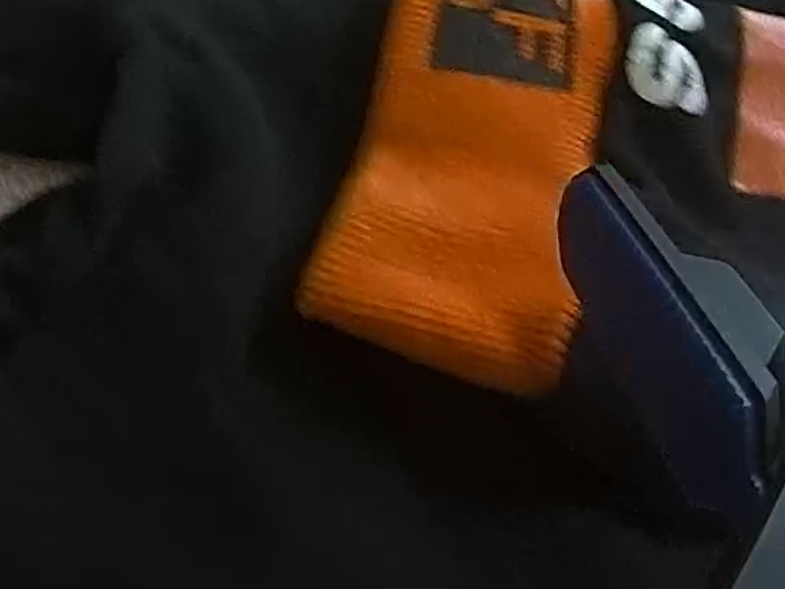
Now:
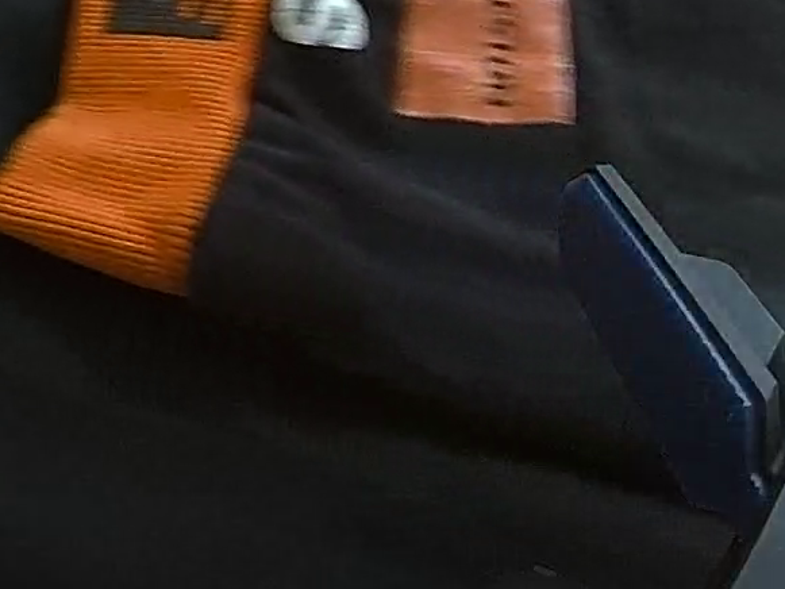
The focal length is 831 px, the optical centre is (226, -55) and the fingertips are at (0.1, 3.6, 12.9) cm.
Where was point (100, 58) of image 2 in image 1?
[427, 99]
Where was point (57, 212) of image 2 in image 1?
[400, 300]
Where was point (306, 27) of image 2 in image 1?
[660, 84]
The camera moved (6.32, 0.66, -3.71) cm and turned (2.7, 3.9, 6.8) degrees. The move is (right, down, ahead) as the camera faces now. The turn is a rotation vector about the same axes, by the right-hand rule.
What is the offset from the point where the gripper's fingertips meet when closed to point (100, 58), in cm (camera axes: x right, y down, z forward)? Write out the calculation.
Same point in image 1: (427, 99)
Lens distortion: small
Corrected for the turn = (427, 99) rotated by (-2.7, -3.9, -6.8) degrees = (389, 116)
Parallax in x = 389 - 100 = 289 px
Pixels from centre = 389 - 226 = 163 px
Depth = (focal length * move right - pixels from centre * move ahead) / parallax = (831 * 6.32 - 163 * (-3.71)) / 289 = (5251.92 - (-604.73)) / 289 = 5856.65 / 289 = 20.3 cm
Right of the camera = (x - centre x) * depth / focal length = (100 - 226) * 20.3 / 831 = -3.1 cm
Down from the camera = (y - centre y) * depth / focal length = (58 - (-55)) * 20.3 / 831 = 2.8 cm
From the fingertips = (right, down, depth) - fingertips = (-3.1, 2.8, 20.3) - (0.1, 3.6, 12.9) = (-3.2, -0.8, 7.4) cm
Between the fingers? no
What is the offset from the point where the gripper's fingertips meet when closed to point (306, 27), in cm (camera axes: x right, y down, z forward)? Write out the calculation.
Same point in image 1: (660, 84)
Lens distortion: too large to triangulate
Depth: about 19.8 cm
Right of the camera = (x - centre x) * depth / focal length = (306 - 226) * 19.8 / 831 = 1.9 cm
Down from the camera = (y - centre y) * depth / focal length = (27 - (-55)) * 19.8 / 831 = 2.0 cm
From the fingertips = (right, down, depth) - fingertips = (1.9, 2.0, 19.8) - (0.1, 3.6, 12.9) = (1.8, -1.6, 6.9) cm
Between the fingers? no
